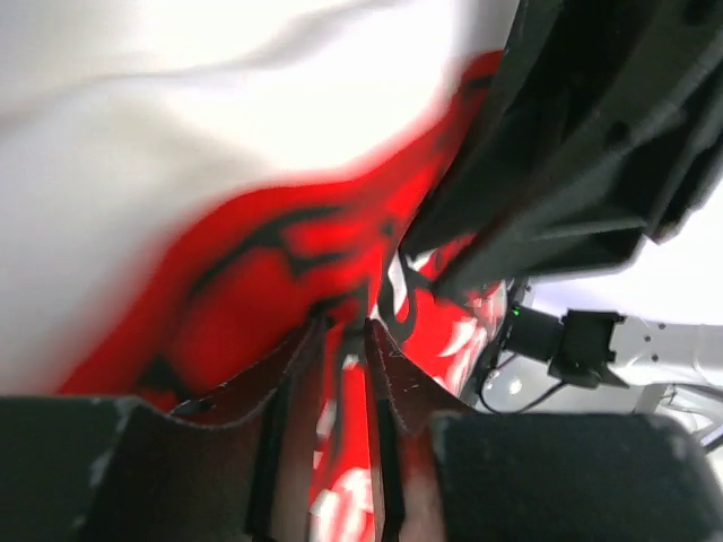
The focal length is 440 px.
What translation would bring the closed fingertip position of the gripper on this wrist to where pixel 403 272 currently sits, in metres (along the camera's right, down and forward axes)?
(0.024, -0.018, 0.031)

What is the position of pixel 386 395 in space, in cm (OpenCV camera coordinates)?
(0.5, 2.3, 8.3)

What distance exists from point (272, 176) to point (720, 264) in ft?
2.566

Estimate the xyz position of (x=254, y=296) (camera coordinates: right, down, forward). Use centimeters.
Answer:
(-2.9, 0.6, 12.3)

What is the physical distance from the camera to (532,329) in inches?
21.42

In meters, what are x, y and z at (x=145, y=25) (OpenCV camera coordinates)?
(-0.042, -0.049, 0.086)

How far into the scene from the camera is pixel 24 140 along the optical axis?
0.074 metres

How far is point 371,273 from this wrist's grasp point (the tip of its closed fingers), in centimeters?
2.1

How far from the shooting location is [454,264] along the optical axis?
6.33 inches

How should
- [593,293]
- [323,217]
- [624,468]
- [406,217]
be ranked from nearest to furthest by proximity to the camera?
1. [624,468]
2. [323,217]
3. [406,217]
4. [593,293]

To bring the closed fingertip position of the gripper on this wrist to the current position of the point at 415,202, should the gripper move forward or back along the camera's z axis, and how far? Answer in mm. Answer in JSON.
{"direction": "forward", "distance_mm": 20}

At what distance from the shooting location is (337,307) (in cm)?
14.7

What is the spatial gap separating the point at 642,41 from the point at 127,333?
0.153 meters

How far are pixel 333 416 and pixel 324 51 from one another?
0.119 metres

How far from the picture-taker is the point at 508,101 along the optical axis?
0.508 feet

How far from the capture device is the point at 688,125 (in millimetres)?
130

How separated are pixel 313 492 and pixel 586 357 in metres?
0.438

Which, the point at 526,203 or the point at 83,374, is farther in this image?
the point at 526,203

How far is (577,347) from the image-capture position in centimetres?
50.6

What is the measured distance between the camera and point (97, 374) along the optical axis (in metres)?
0.093

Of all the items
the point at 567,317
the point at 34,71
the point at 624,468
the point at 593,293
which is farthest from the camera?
the point at 593,293

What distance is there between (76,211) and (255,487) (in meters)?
0.062

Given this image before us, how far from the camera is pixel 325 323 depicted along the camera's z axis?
144 mm

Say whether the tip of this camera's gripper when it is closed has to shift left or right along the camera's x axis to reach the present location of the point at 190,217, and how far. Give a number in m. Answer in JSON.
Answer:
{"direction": "left", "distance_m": 0.035}

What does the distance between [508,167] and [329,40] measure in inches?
3.27

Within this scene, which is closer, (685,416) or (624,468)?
(624,468)
